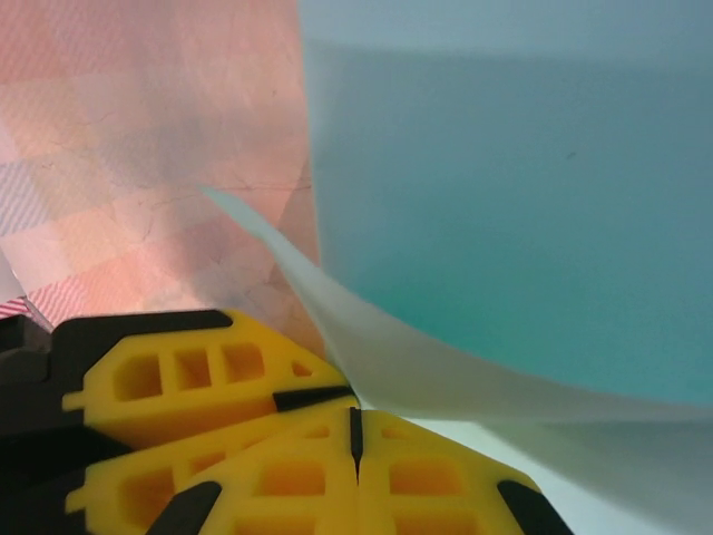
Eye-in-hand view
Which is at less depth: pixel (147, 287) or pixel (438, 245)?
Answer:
Pixel (438, 245)
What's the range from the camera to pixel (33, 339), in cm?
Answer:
11.8 cm
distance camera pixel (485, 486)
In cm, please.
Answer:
6.1 cm
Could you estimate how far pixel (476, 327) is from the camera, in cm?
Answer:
8.2 cm
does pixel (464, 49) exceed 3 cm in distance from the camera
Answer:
Yep
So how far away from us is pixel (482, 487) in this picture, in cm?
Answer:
6.0 cm
